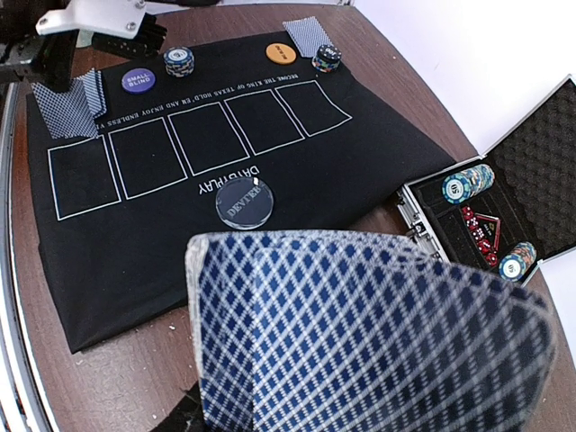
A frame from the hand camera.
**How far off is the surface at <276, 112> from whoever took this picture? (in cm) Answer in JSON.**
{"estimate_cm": 38.7}

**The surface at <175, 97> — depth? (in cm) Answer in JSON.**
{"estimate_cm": 35.8}

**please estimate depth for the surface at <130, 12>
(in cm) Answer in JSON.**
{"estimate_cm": 14.9}

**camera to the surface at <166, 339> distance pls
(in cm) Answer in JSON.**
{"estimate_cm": 24.8}

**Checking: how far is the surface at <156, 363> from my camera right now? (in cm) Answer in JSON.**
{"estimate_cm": 23.5}

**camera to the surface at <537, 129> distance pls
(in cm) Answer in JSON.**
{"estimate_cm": 32.5}

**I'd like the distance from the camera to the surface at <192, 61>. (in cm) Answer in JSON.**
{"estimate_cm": 37.1}

